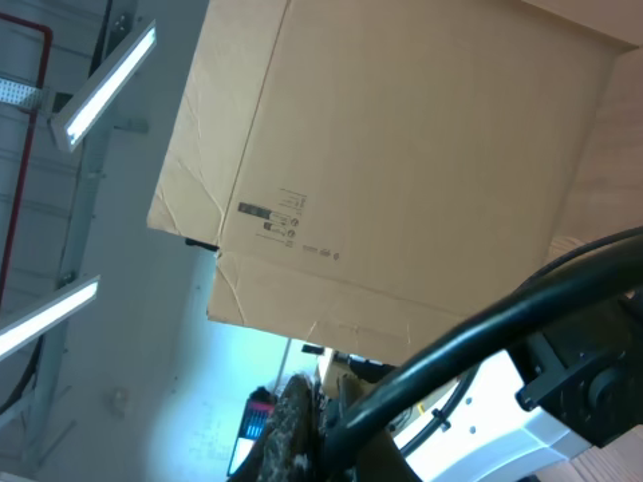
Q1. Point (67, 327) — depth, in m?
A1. 3.31

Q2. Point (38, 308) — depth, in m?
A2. 2.53

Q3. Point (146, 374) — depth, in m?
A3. 3.40

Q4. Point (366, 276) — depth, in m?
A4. 0.89

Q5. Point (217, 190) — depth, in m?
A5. 0.85

